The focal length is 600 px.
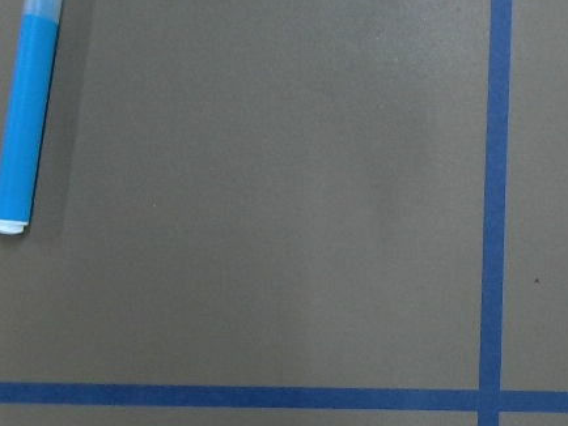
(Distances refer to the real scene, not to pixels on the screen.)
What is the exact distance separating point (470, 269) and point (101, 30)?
0.21m

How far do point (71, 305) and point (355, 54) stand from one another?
17.6 cm

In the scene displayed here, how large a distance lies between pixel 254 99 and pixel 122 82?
0.06 m

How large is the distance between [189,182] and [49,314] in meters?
0.09

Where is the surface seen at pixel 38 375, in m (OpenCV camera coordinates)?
(-0.113, 0.075, 0.289)

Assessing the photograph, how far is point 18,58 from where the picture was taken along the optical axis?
0.28 meters

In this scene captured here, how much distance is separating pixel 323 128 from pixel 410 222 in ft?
0.20

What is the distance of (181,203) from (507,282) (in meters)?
0.16

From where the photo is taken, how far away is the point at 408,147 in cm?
28.0

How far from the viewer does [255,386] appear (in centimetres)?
28.2

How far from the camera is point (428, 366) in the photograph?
278 millimetres

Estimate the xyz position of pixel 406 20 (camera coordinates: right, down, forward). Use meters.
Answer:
(0.058, -0.091, 0.281)

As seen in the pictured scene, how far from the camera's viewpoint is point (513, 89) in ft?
0.91

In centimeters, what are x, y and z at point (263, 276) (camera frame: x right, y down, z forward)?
(-0.9, 3.0, 28.3)

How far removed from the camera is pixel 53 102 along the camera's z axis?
29.0 cm

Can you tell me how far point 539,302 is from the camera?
0.901 feet

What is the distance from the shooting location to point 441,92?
10.98 inches

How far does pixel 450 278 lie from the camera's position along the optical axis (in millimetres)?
277
